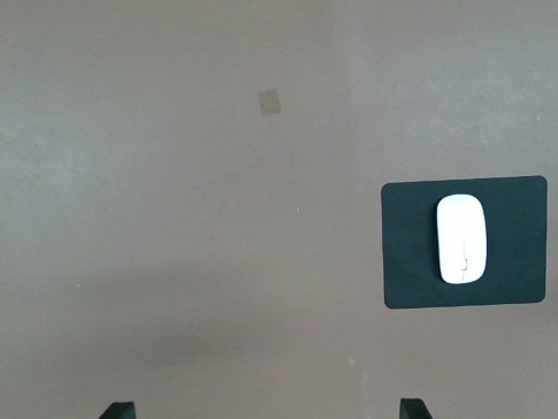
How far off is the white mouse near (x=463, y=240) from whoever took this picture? 53.7 centimeters
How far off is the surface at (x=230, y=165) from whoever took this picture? 57.0 centimeters
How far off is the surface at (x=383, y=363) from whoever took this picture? 57.0 centimeters
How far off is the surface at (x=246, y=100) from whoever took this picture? 56.4 centimeters
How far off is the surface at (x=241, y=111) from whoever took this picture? 56.5 centimeters
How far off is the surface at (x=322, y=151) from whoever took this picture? 56.0 centimeters
